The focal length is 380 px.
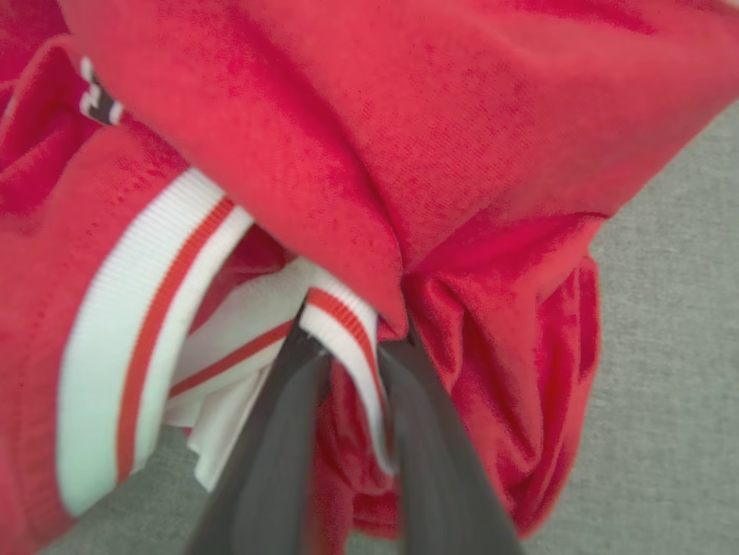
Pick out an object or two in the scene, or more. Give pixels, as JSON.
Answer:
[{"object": "garment", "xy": [462, 117]}]

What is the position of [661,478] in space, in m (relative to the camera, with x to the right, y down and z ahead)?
(0.079, 0.054, 0.106)

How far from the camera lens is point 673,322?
0.115 metres

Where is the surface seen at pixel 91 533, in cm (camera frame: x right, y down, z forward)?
(-7.8, 7.3, 9.8)

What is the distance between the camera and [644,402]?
0.360 ft

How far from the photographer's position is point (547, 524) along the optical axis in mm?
103

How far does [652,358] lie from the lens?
0.112 meters

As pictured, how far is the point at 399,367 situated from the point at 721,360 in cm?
10.3

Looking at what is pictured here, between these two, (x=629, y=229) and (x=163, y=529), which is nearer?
(x=163, y=529)

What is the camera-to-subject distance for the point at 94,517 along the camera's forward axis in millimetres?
99

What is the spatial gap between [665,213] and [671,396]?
0.055 metres

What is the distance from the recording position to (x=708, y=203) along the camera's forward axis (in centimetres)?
12.3

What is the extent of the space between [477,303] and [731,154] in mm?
110

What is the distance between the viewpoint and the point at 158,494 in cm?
10.1

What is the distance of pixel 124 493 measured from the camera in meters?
0.100
